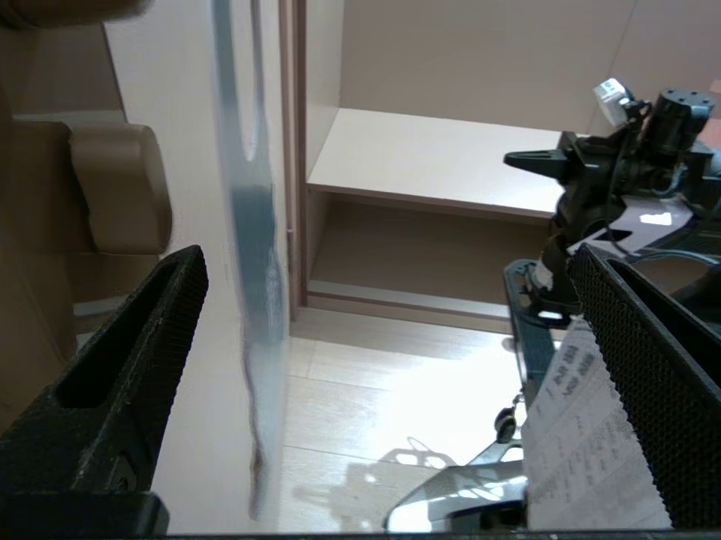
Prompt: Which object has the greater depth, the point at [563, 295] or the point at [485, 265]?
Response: the point at [485, 265]

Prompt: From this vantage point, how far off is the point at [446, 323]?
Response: 133 cm

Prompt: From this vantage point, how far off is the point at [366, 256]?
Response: 143 cm

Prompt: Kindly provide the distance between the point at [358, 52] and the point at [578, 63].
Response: 53 cm

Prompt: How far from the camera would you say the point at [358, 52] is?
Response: 120 cm

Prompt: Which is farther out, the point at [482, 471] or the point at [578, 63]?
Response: the point at [578, 63]

